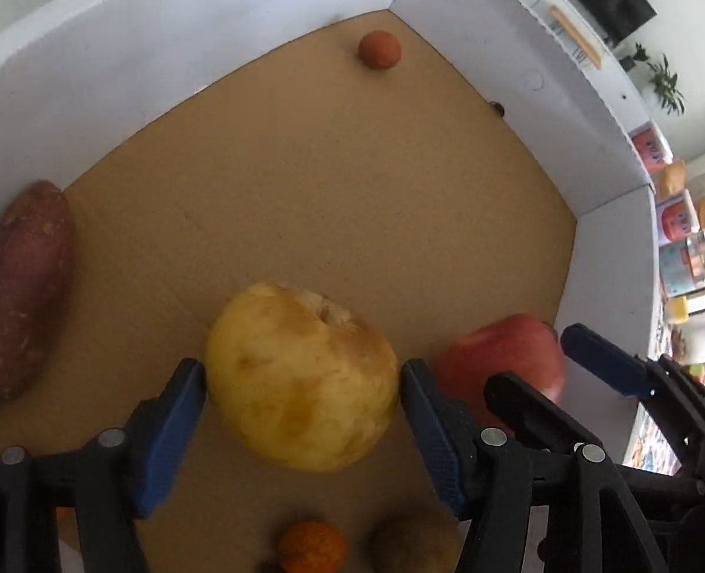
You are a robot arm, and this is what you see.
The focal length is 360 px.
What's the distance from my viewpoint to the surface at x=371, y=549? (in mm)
It's about 154 mm away.

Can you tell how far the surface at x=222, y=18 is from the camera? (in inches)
It's roughly 4.8 in from the lens.

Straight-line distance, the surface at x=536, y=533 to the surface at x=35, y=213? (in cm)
roughly 27.0 cm

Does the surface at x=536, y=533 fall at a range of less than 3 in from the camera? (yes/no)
No.

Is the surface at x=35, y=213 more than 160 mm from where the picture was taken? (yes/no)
No.

